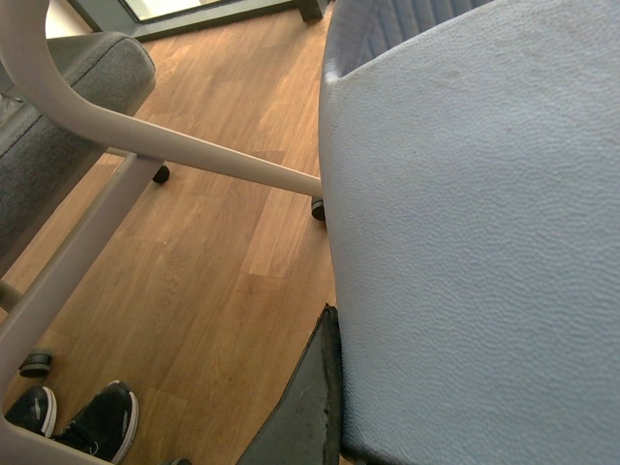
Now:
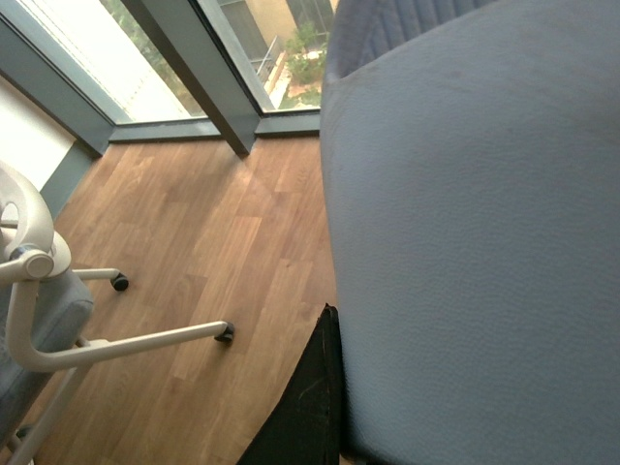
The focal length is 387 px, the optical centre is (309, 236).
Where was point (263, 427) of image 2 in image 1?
on the gripper
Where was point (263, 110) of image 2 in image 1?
hidden
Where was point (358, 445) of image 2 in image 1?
on the gripper
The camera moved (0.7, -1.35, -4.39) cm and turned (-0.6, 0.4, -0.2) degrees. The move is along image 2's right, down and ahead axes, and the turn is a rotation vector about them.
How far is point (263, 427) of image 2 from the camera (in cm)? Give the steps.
Match in image 1: it moves with the camera, so can't triangulate
Depth ≈ 6.1 cm
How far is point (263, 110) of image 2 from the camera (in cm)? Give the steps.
Match in image 1: hidden, so can't triangulate
Depth ≈ 117.8 cm
